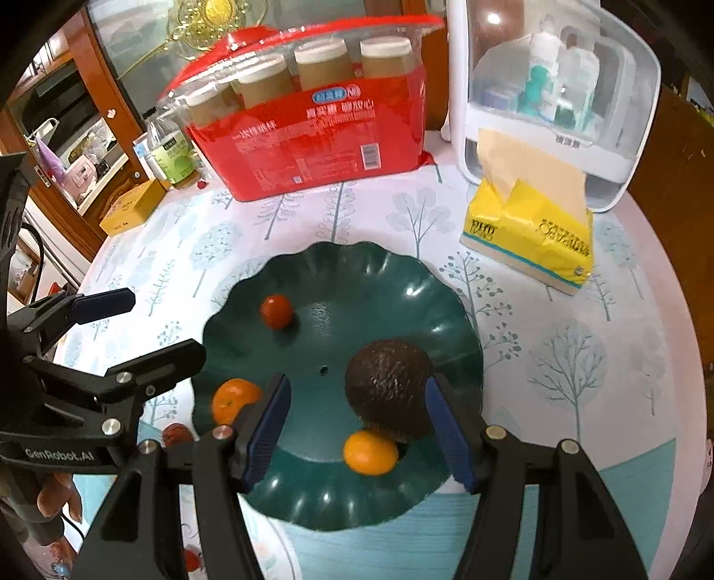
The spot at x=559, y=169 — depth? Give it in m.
0.191 m
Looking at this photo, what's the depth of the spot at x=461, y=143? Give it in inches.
10.2 in
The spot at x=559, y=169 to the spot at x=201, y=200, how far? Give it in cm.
51.6 cm
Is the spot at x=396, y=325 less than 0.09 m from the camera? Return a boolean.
false
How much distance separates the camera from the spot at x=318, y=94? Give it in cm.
21.4 cm
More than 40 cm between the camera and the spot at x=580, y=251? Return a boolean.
false
